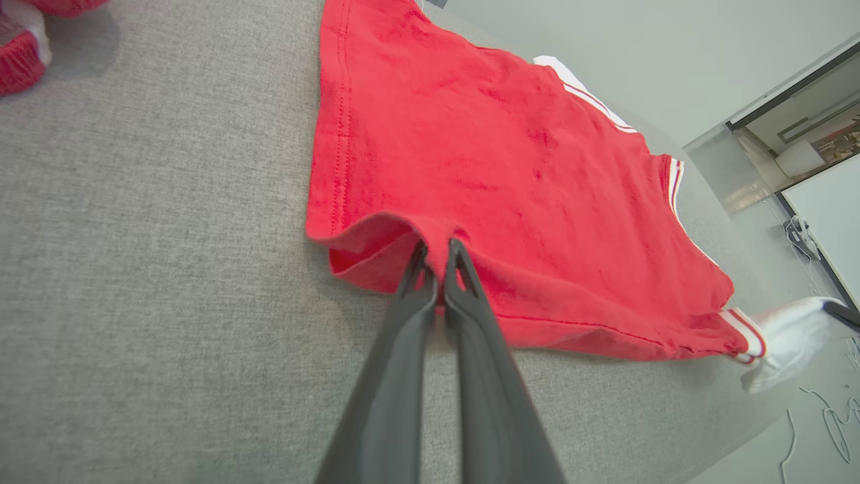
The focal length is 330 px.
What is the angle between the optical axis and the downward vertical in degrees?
37
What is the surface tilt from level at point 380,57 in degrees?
2
